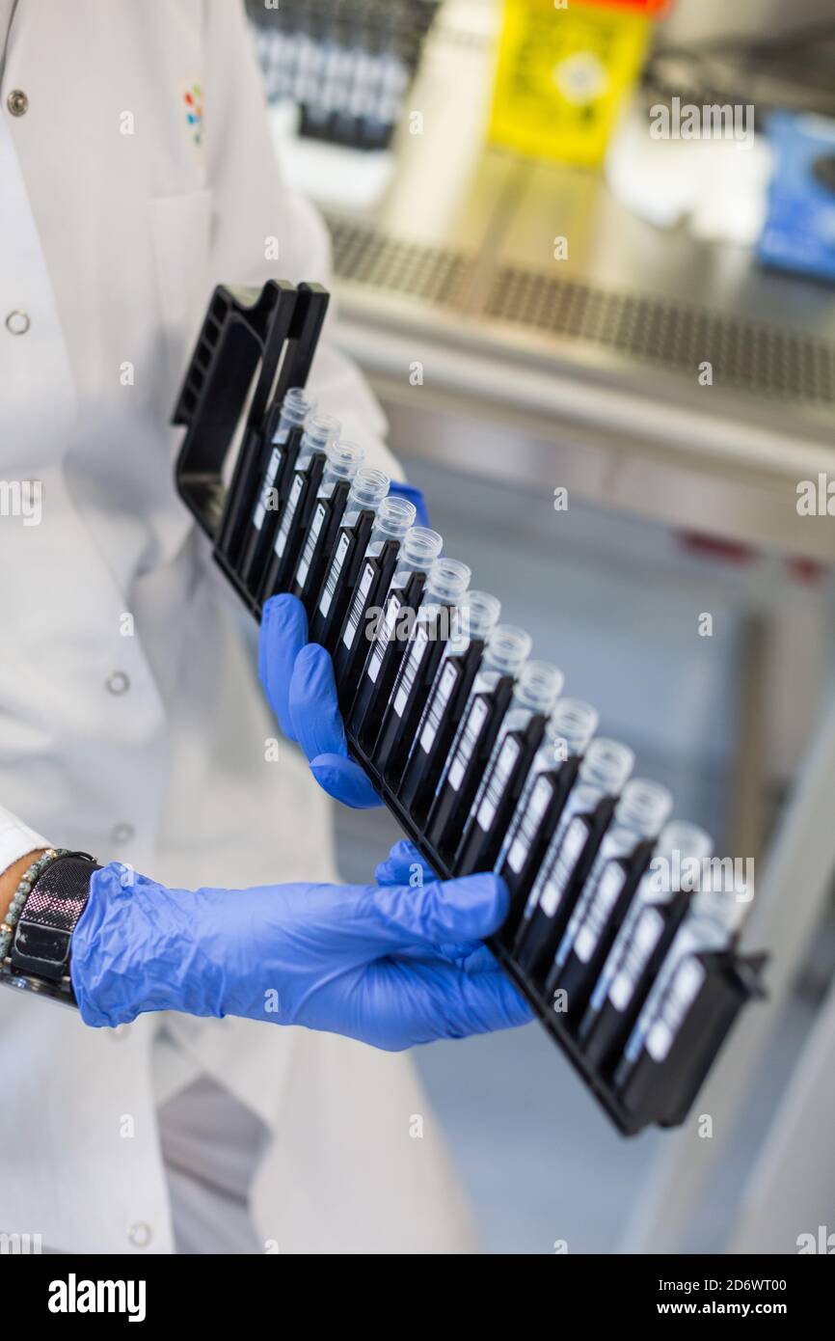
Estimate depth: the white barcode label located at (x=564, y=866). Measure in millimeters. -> 703 mm or so.
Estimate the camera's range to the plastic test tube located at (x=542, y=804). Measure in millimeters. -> 708 mm.
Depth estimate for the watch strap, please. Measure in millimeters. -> Depth: 795 mm.
